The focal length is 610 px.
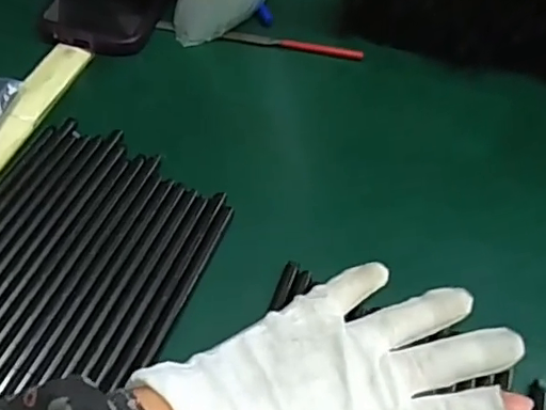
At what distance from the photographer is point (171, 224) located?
33.2 cm

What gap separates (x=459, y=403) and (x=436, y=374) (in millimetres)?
15

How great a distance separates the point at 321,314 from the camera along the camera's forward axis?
28.1cm

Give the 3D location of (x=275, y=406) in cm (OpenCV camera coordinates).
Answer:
(0.1, 7.7, 23.3)

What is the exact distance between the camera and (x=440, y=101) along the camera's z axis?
0.42m

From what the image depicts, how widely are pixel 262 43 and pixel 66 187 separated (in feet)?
0.59

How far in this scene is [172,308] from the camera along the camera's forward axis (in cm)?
30.3

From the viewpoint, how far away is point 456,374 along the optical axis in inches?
10.68

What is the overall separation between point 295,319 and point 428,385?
0.210 feet

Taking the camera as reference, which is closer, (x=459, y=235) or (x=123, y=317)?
(x=123, y=317)

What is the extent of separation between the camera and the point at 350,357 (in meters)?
0.26

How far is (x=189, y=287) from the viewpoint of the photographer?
31.1 cm

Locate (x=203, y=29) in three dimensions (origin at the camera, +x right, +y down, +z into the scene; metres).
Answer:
(-0.050, -0.126, 0.437)

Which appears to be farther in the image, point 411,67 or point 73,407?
point 411,67

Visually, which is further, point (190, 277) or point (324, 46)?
point (324, 46)

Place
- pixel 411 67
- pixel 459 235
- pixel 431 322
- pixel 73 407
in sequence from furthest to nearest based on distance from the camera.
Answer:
pixel 411 67 → pixel 459 235 → pixel 431 322 → pixel 73 407

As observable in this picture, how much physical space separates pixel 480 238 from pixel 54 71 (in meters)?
0.30

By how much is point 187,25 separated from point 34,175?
161mm

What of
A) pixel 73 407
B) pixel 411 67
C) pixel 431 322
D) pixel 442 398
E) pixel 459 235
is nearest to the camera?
pixel 73 407

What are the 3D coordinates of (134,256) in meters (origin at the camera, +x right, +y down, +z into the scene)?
(-0.073, 0.027, 0.321)

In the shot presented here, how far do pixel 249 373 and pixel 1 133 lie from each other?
23.6 cm

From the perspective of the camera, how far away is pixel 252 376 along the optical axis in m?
0.24

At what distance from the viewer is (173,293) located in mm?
308
